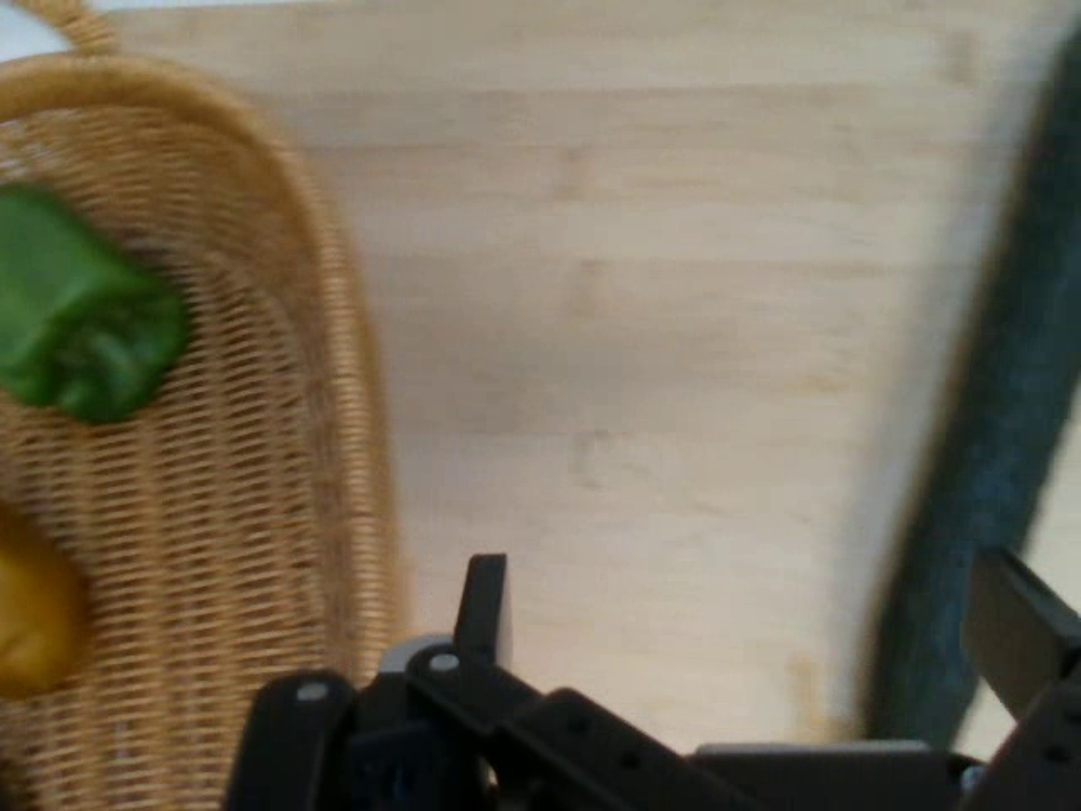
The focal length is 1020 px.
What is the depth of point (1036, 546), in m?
0.34
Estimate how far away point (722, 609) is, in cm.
35.7
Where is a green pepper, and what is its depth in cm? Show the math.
Position in the image: (92, 325)
Edge pixels: (94, 232), (94, 423)
Apparent size = 423 - 232 = 191 px
Real size ≈ 7.1 cm
Depth = focal length × real size / apparent size = 1020 × 7.1 / 191 = 37.9 cm
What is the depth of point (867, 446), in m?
0.36
